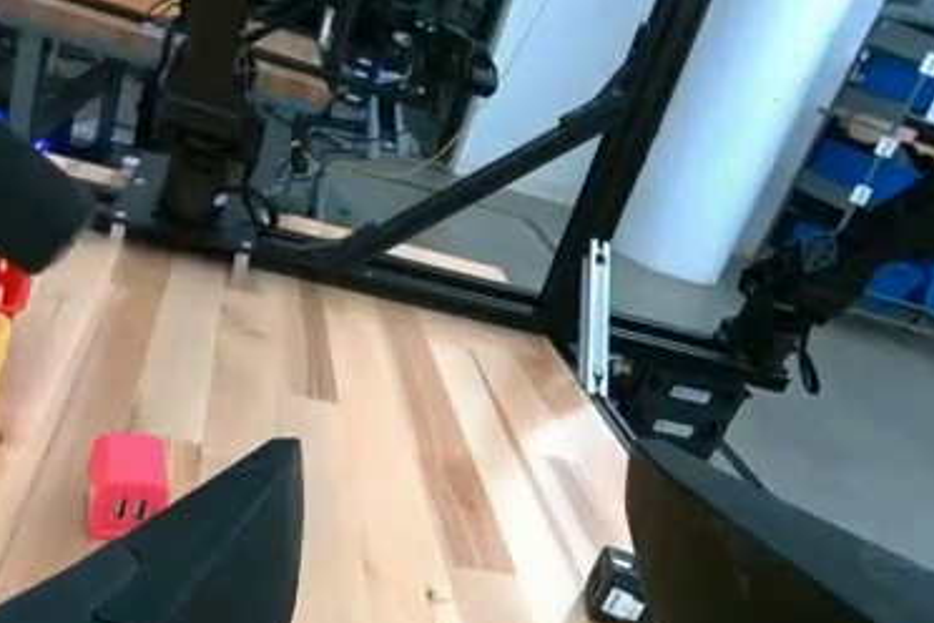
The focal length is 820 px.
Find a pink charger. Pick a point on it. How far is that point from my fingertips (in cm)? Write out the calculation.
Where the fingertips would meet: pixel (472, 479), depth ≈ 11.0 cm
Pink charger: pixel (126, 453), depth ≈ 38.6 cm
Ahead = object depth − fingertip depth = 38.6 − 11.0 = 27.6 cm
Right of the fingertips ≈ -13.8 cm
Down from the fingertips ≈ 3.6 cm
Straight-line distance = √(ahead² + right² + down²) = √(27.6² + (-13.8)² + 3.6²) = 31.1 cm
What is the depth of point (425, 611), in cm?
39.9
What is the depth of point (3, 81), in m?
2.55
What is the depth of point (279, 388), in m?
0.56
